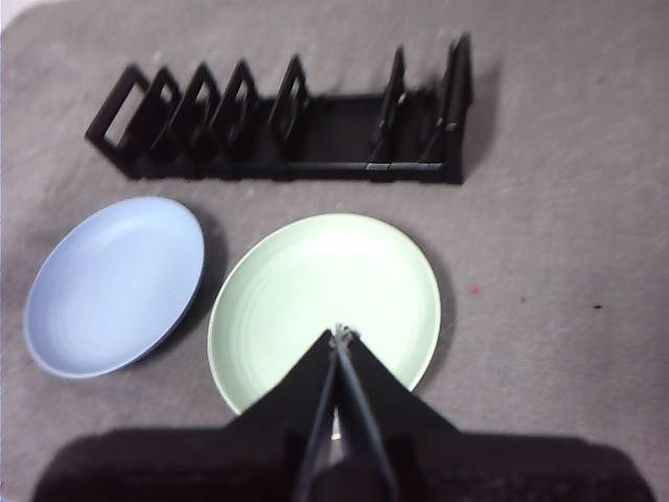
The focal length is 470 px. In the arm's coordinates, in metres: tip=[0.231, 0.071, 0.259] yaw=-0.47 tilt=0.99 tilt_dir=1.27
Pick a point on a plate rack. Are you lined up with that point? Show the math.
Plate rack: at (287, 116)
Where the gripper would land, going straight down: (427, 481)
Error right in the picture ≈ -0.118 m
Error up in the picture ≈ 0.372 m
Picture right, in the arm's axes = (cos(yaw), sin(yaw)) = (cos(-0.47), sin(-0.47)) = (0.892, -0.453)
Picture up, in the arm's axes = (-sin(yaw), cos(yaw)) = (0.453, 0.892)
Move = error right × picture right + error up × picture up = -0.118 × (0.892, -0.453) + 0.372 × (0.453, 0.892) = (0.063, 0.385) m
Target = tip + move = (0.231, 0.071) + (0.063, 0.385) = (0.294, 0.456) m
Distance to move = √(0.063² + 0.385²) = 0.390 m
Lined up (within 0.02 m)? 0.390 ≥ 0.02, so no
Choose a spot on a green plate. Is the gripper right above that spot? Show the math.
Green plate: at (325, 303)
Where the gripper would land, going straight down: (427, 481)
Error right in the picture ≈ -0.077 m
Error up in the picture ≈ 0.146 m
Picture right, in the arm's axes = (cos(yaw), sin(yaw)) = (cos(-0.47), sin(-0.47)) = (0.892, -0.453)
Picture up, in the arm's axes = (-sin(yaw), cos(yaw)) = (0.453, 0.892)
Move = error right × picture right + error up × picture up = -0.077 × (0.892, -0.453) + 0.146 × (0.453, 0.892) = (-0.003, 0.165) m
Target = tip + move = (0.231, 0.071) + (-0.003, 0.165) = (0.228, 0.236) m
Distance to move = √((-0.003)² + 0.165²) = 0.165 m
Lined up (within 0.02 m)? 0.165 ≥ 0.02, so no
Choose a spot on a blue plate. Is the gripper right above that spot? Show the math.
Blue plate: at (113, 283)
Where the gripper would land, going straight down: (427, 481)
Error right in the picture ≈ -0.310 m
Error up in the picture ≈ 0.198 m
Picture right, in the arm's axes = (cos(yaw), sin(yaw)) = (cos(-0.47), sin(-0.47)) = (0.892, -0.453)
Picture up, in the arm's axes = (-sin(yaw), cos(yaw)) = (0.453, 0.892)
Move = error right × picture right + error up × picture up = -0.310 × (0.892, -0.453) + 0.198 × (0.453, 0.892) = (-0.187, 0.317) m
Target = tip + move = (0.231, 0.071) + (-0.187, 0.317) = (0.044, 0.388) m
Distance to move = √((-0.187)² + 0.317²) = 0.368 m
Lined up (within 0.02 m)? 0.368 ≥ 0.02, so no
